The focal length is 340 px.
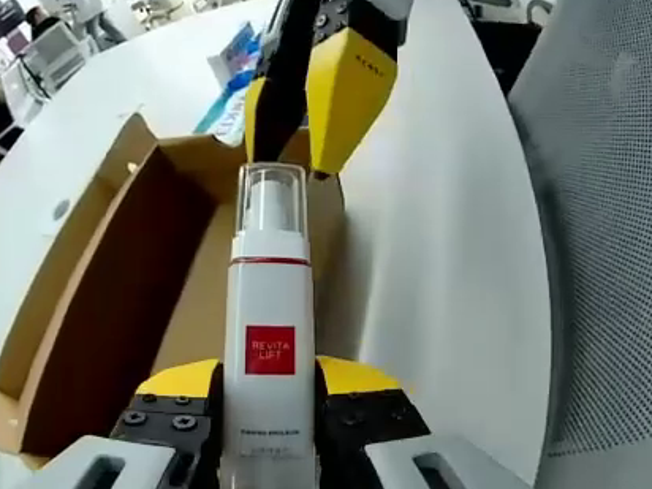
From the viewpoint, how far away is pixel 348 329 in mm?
237

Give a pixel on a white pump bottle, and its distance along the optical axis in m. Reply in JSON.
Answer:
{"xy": [269, 344], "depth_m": 0.095}

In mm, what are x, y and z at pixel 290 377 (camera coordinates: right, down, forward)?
(-9, 39, 91)

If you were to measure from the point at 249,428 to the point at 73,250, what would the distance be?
346 millimetres

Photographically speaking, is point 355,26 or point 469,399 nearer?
point 355,26

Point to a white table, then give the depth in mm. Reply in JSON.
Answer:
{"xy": [448, 247], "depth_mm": 257}

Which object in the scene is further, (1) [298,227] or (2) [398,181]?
(2) [398,181]

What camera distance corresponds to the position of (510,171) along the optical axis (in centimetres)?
27.7

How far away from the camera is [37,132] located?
620 mm

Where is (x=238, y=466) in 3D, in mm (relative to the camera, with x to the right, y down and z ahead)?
(-22, 64, 77)

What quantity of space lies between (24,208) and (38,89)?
2543 millimetres

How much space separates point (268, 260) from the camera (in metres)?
0.105

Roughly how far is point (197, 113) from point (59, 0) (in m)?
4.887

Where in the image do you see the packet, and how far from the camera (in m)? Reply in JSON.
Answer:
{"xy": [230, 90], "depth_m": 0.372}

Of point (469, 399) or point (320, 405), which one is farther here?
point (469, 399)

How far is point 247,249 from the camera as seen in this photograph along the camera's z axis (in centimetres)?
10.6

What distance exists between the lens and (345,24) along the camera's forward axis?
0.310 ft

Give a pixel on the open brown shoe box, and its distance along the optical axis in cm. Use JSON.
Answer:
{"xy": [100, 296], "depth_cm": 20.4}

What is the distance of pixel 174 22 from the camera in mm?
747

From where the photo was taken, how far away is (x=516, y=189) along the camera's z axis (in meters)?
0.268

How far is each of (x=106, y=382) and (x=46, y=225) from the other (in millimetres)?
335
